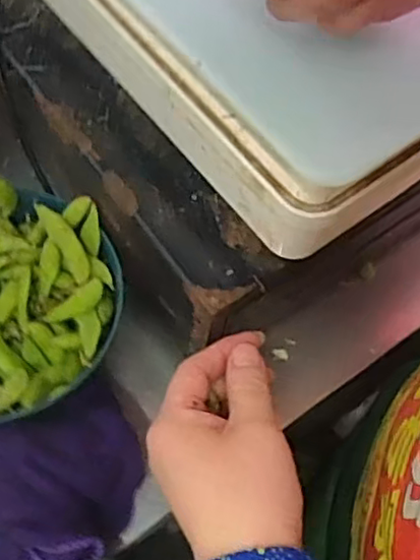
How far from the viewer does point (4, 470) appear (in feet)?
1.09

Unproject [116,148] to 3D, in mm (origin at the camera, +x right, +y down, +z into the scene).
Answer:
(-56, -76, 380)

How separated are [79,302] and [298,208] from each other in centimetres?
16.2

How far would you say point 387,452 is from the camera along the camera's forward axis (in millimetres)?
322

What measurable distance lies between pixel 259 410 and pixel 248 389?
0.049 feet

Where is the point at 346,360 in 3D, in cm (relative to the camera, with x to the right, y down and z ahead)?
(9.6, 5.8, 47.4)

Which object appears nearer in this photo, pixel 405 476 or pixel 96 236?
pixel 405 476

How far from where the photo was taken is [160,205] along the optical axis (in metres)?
0.36

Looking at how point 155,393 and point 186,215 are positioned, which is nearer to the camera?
point 186,215

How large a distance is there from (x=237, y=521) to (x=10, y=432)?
14.0 cm

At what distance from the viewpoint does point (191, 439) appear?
286 mm

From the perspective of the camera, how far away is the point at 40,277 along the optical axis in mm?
397

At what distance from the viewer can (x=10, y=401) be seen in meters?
0.35

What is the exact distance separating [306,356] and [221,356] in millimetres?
146

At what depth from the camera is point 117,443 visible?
368 millimetres

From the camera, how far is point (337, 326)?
47.5 cm

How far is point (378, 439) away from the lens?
1.157 ft

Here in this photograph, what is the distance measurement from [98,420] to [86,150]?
0.16 meters

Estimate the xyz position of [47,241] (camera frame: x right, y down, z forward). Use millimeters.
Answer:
(-101, -23, 393)

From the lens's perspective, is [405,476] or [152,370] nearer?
[405,476]

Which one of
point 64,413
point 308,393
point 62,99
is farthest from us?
point 308,393

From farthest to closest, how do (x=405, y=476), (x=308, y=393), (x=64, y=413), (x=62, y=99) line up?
(x=308, y=393) > (x=62, y=99) > (x=64, y=413) > (x=405, y=476)

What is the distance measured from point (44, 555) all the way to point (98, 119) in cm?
24.9
